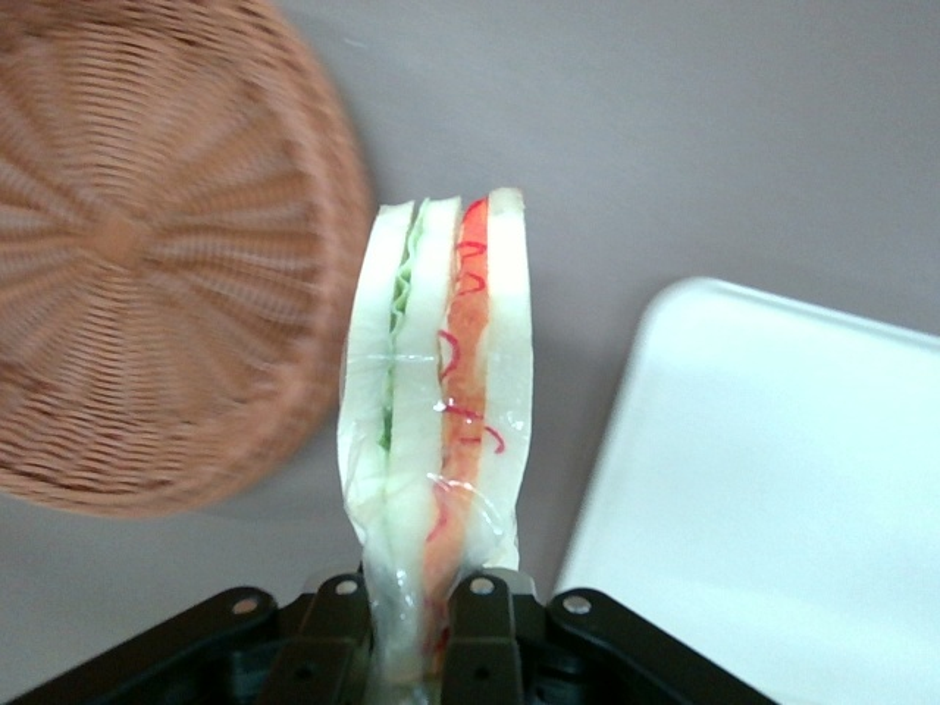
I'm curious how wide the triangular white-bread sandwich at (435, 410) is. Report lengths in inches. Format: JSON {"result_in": 1.8}
